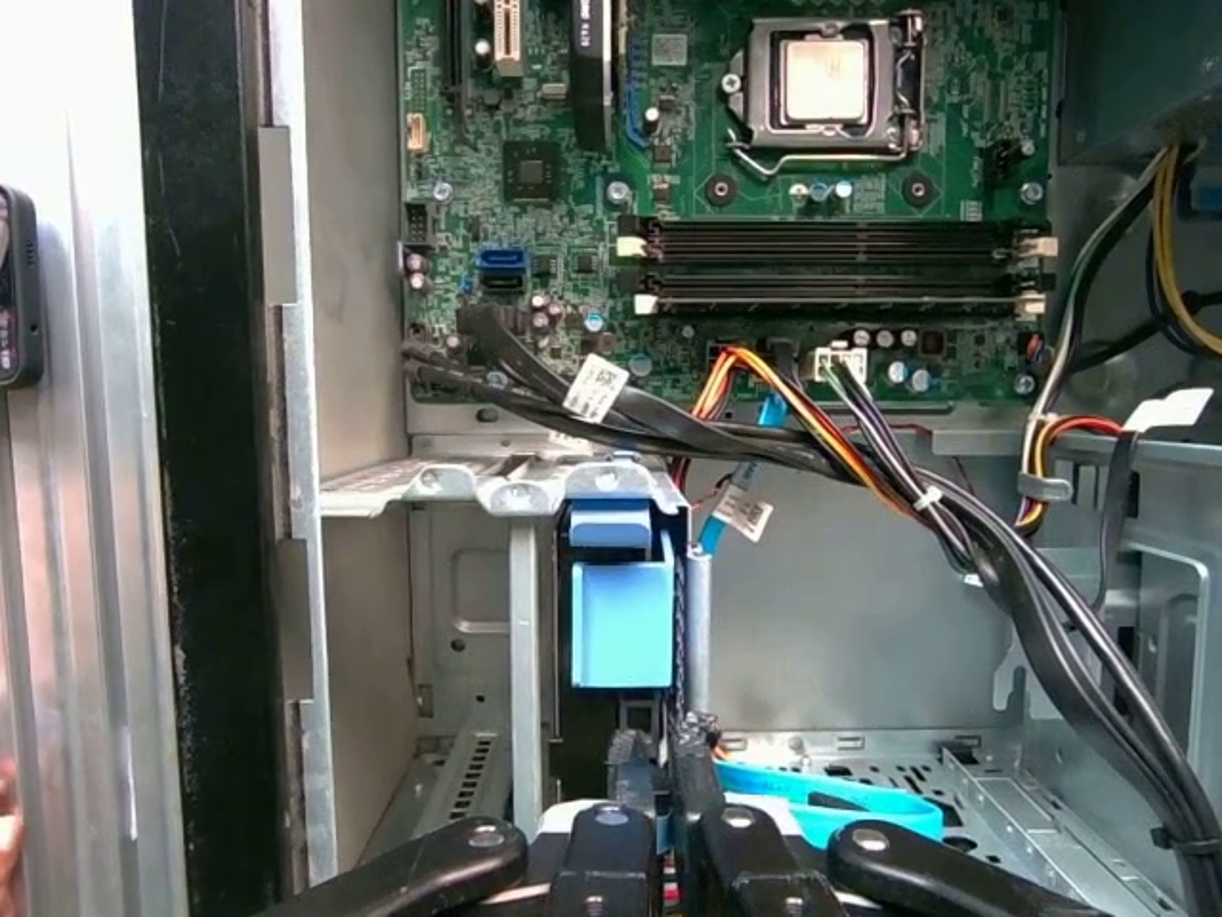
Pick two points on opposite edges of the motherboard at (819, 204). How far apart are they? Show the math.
True size ≈ 24.2 cm
Endpoints: (403, 204), (1045, 204)
Apparent size = 1045 − 403 = 642 px
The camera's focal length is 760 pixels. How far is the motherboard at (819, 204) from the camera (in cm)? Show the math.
Distance from the camera = focal length × true size / apparent size = 760 × 24.2 / 642 = 28.6 cm
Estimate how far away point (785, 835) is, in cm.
10.8
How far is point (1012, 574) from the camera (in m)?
0.225
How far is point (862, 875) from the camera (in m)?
0.098
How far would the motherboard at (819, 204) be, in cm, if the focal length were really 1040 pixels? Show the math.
Distance from the camera = focal length × true size / apparent size = 1040 × 24.2 / 642 = 39.2 cm
